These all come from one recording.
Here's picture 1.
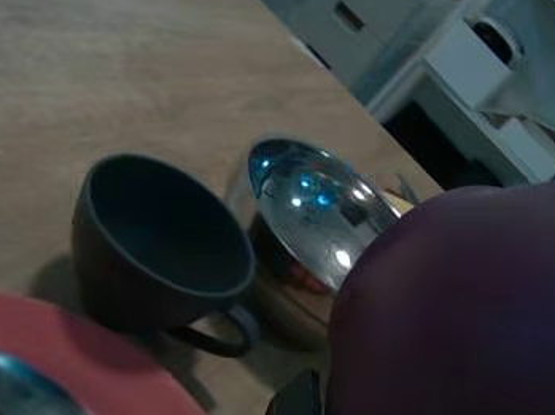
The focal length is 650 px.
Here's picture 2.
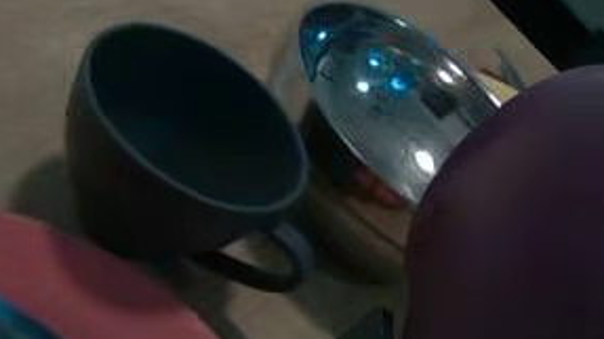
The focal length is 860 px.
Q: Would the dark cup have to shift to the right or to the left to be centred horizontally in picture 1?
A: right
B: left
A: A
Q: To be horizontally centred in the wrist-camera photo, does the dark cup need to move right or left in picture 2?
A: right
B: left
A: A
